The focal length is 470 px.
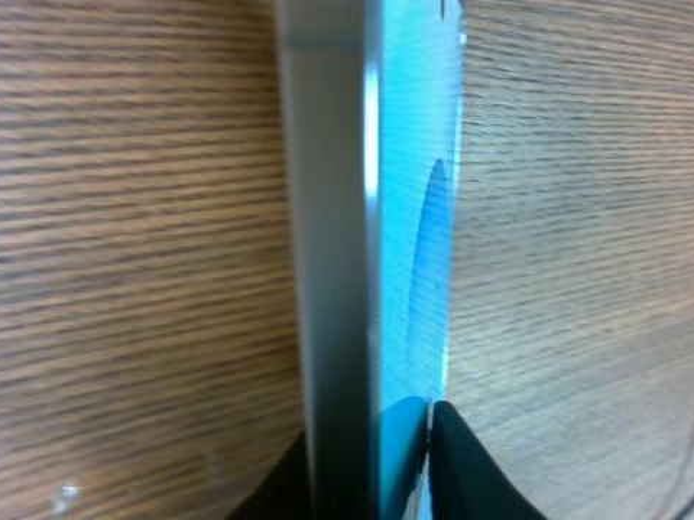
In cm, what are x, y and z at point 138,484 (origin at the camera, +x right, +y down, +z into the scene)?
(-4.3, 4.6, 9.9)

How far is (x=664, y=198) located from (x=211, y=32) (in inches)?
5.76

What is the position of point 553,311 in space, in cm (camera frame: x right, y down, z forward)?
(6.4, 1.6, 14.0)

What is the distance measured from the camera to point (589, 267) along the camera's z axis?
0.141 meters

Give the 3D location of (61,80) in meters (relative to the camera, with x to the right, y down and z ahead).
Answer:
(-0.042, -0.027, 0.073)

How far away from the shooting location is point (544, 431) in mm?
160

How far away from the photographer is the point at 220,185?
0.287 feet

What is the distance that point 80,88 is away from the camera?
74 millimetres

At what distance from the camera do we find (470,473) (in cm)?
6.3

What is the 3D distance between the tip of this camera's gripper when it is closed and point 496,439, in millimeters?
72

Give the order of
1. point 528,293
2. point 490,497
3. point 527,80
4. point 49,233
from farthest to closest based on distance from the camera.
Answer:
point 528,293, point 527,80, point 49,233, point 490,497

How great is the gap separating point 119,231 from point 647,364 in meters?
0.190

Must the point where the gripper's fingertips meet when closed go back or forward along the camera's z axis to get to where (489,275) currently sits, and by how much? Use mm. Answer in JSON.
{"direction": "forward", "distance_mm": 29}

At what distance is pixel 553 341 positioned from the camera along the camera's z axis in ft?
0.476

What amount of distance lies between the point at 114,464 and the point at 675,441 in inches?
9.54

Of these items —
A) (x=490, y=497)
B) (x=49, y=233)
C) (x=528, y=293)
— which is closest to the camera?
(x=490, y=497)

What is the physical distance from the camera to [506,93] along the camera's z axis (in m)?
0.107

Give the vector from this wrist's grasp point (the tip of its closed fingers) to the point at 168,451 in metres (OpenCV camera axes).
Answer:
(-0.044, 0.006, 0.005)

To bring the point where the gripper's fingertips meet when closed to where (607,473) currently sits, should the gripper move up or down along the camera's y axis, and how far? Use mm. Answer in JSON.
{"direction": "down", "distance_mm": 58}

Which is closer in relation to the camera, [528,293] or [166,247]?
[166,247]

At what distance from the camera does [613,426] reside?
0.181 metres

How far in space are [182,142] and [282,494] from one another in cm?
5.8

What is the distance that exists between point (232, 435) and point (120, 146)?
0.209ft

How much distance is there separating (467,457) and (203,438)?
60mm

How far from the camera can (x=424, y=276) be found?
10.2 cm

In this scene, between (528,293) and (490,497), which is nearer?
(490,497)

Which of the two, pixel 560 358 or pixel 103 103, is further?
pixel 560 358
